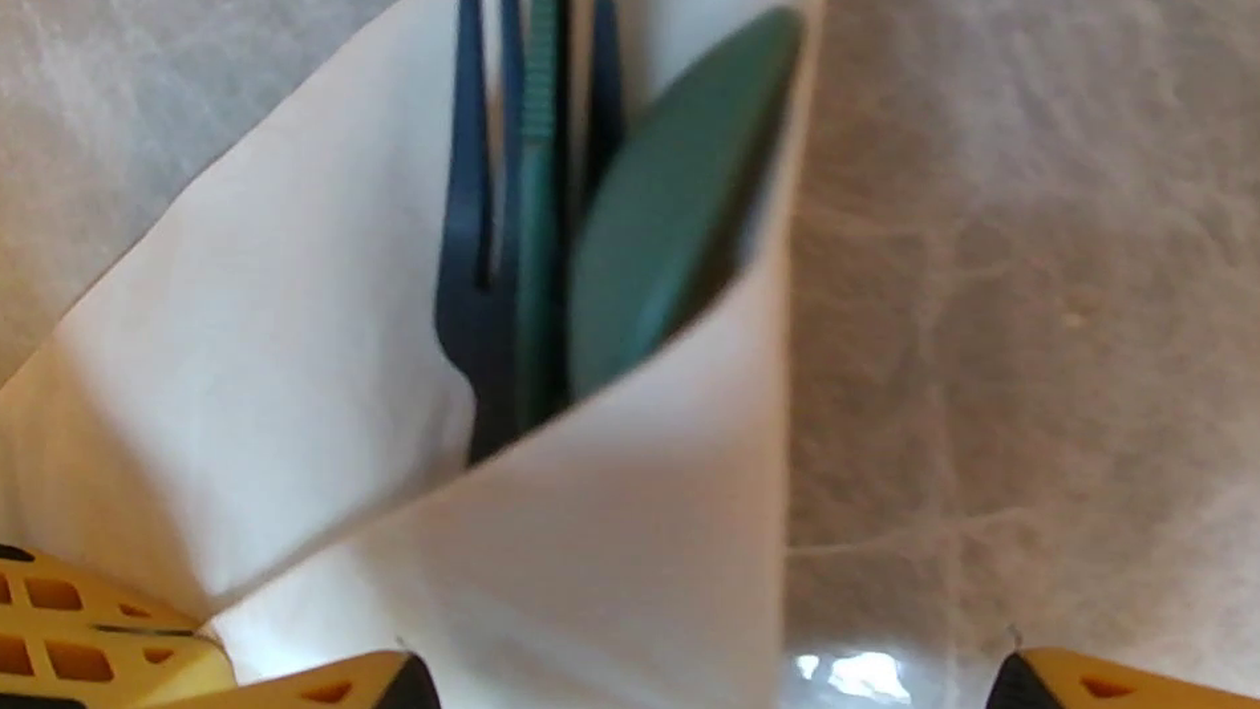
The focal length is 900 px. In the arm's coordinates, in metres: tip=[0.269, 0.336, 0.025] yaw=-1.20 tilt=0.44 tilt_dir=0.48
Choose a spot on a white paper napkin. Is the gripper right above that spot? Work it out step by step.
White paper napkin: at (238, 430)
Going straight down, the gripper lands at: (720, 641)
Offset right in the picture ≈ -0.069 m
Offset up in the picture ≈ 0.020 m
Picture right, in the arm's axes = (cos(yaw), sin(yaw)) = (cos(-1.20), sin(-1.20)) = (0.362, -0.932)
Picture up, in the arm's axes = (-sin(yaw), cos(yaw)) = (0.932, 0.362)
Move = offset right × picture right + offset up × picture up = -0.069 × (0.362, -0.932) + 0.020 × (0.932, 0.362) = (-0.006, 0.072) m
Goal = tip + move = (0.269, 0.336) + (-0.006, 0.072) = (0.263, 0.408) m
Length of the move = √((-0.006)² + 0.072²) = 0.072 m
Lined up (within 0.02 m)? 0.072 ≥ 0.02, so no
